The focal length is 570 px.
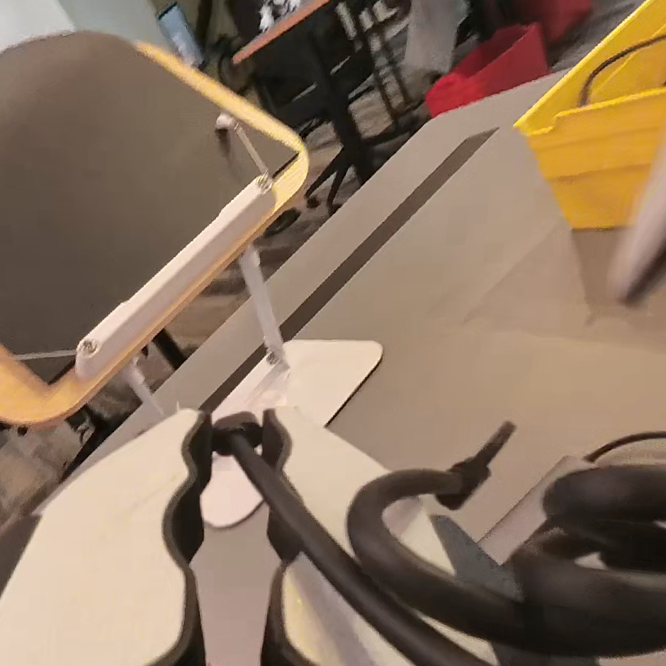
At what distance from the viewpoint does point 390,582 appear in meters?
0.075

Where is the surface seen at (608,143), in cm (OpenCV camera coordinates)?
(18.0, -11.8, 47.1)

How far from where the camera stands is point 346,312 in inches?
25.51

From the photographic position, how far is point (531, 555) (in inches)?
2.49

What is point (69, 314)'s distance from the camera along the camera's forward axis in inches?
15.90

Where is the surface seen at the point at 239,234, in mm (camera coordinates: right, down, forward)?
(-78, -71, 465)

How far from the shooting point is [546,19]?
350.7cm

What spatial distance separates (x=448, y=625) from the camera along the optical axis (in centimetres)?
6.9

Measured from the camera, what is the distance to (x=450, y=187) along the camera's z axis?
2.559ft

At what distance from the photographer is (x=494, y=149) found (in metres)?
0.799

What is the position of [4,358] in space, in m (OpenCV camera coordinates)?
(-0.237, 0.018, 0.383)

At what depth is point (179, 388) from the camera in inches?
27.98

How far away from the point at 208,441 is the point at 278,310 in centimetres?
63.5
